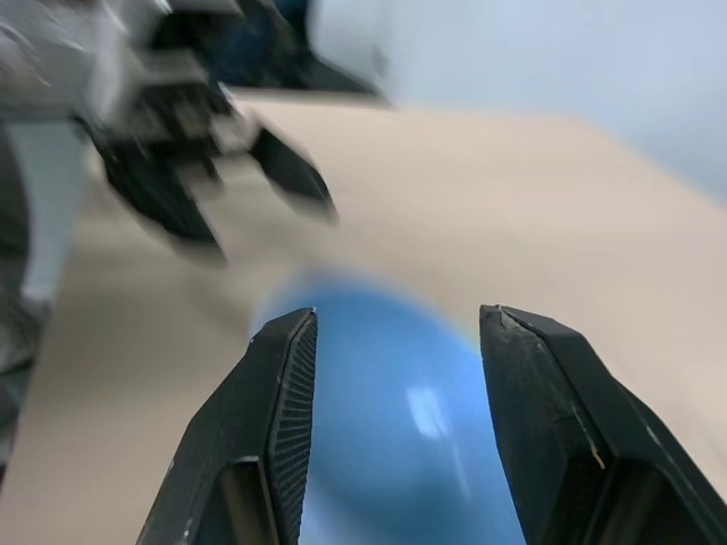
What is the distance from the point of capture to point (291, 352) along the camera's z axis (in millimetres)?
75

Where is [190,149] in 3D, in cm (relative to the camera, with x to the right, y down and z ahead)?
(-9.3, -6.9, 24.9)

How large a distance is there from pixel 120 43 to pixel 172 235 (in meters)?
0.090

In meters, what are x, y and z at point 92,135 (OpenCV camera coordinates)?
(-0.134, -0.069, 0.225)

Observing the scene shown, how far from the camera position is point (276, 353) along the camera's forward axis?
7.4 cm

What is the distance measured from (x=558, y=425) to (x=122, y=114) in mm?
235

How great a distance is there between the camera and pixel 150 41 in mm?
207

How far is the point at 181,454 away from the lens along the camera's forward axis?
61mm

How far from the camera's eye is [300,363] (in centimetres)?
8.1

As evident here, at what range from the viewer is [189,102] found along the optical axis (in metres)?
0.230

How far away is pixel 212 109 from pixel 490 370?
0.691ft

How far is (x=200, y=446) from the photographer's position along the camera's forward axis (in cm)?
6.1

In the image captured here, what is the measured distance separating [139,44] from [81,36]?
0.105ft

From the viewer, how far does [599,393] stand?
6.3cm

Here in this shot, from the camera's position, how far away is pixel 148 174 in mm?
220

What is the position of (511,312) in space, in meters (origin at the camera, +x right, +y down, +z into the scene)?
(0.031, 0.008, 0.091)
